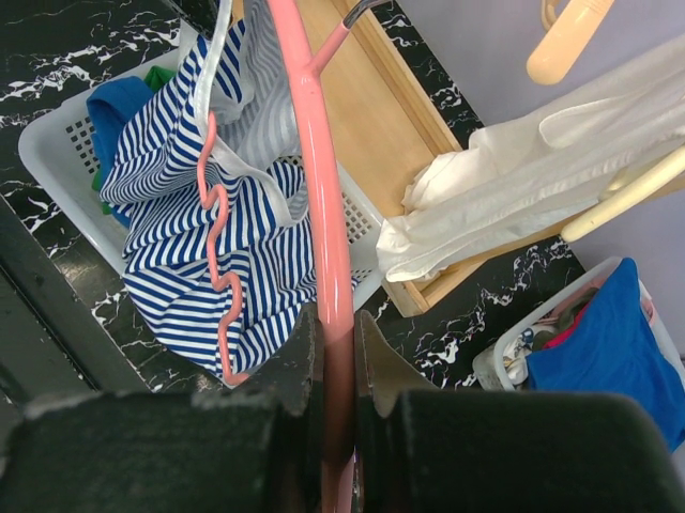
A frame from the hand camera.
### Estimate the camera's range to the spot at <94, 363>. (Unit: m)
approximately 0.459 metres

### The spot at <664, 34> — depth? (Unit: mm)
approximately 526 millimetres

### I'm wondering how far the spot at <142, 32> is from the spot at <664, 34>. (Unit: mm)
approximately 682 millimetres

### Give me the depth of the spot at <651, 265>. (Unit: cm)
approximately 70.5 centimetres

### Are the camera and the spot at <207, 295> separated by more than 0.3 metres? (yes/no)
yes

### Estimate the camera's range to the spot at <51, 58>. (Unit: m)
approximately 0.512 metres

